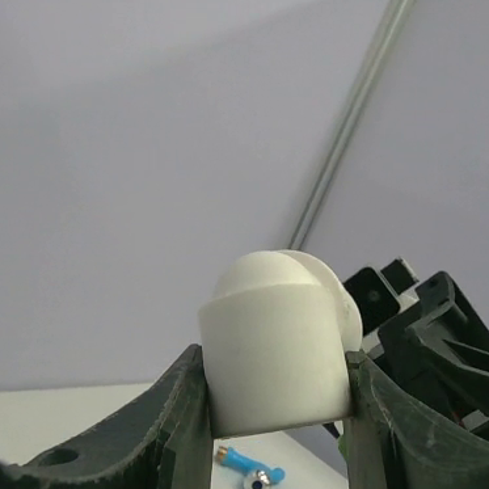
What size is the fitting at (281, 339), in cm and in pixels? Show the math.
Physical span ~ 4.7 cm
Edges: (269, 251), (294, 426)
Apparent span = sqrt((294 - 269)**2 + (426 - 251)**2) = 177 px
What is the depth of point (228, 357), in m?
0.13
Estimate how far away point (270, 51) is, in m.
0.80
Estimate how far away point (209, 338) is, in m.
0.13
